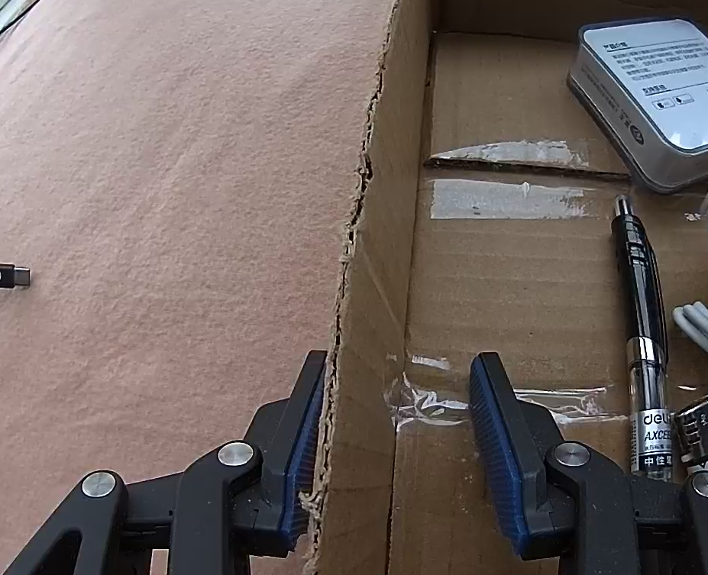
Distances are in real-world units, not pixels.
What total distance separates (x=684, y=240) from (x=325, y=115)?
14.5 centimetres

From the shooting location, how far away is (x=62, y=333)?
15.9 cm

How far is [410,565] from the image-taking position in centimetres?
11.0

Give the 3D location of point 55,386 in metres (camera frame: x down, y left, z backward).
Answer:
(0.040, 0.114, -0.150)

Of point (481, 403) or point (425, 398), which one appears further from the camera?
point (425, 398)

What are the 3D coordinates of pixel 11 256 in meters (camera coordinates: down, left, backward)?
(-0.010, 0.162, -0.178)

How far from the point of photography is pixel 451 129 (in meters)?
0.162

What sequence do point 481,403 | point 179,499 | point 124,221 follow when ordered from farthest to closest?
point 124,221 → point 481,403 → point 179,499

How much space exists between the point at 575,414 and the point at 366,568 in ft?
0.235

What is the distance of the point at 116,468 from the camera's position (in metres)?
0.136

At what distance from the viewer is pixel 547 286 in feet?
0.448

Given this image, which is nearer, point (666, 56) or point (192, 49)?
point (666, 56)

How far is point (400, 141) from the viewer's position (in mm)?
123

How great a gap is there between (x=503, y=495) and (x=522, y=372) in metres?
0.053

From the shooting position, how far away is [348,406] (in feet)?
0.268

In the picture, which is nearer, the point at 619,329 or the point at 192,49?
the point at 619,329

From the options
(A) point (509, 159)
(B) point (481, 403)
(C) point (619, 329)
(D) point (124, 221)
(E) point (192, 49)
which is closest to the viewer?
(B) point (481, 403)

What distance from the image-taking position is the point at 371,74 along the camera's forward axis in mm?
187

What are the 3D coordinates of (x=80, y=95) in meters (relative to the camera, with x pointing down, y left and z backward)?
(-0.102, 0.157, -0.216)

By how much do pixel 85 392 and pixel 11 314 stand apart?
0.061 m

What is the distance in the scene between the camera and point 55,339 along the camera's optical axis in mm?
158

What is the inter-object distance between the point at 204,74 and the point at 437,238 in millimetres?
143

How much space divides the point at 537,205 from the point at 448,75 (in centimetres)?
6.8
